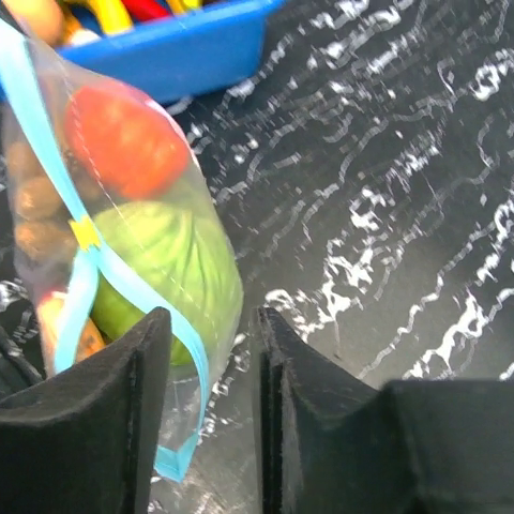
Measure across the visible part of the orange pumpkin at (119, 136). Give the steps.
Real span ≈ 6.4 cm
Edges: (74, 94), (170, 183)
Span in pixels = sqrt((170 - 74)^2 + (183 - 94)^2) = 131 px
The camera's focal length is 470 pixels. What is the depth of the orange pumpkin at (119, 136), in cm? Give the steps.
Depth = focal length * real span / span in pixels = 470 * 6.4 / 131 = 23.0 cm
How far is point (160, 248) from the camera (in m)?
0.225
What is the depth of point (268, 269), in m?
0.433
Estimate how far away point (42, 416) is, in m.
0.064
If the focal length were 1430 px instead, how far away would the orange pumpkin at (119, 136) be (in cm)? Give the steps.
Depth = focal length * real span / span in pixels = 1430 * 6.4 / 131 = 69.9 cm
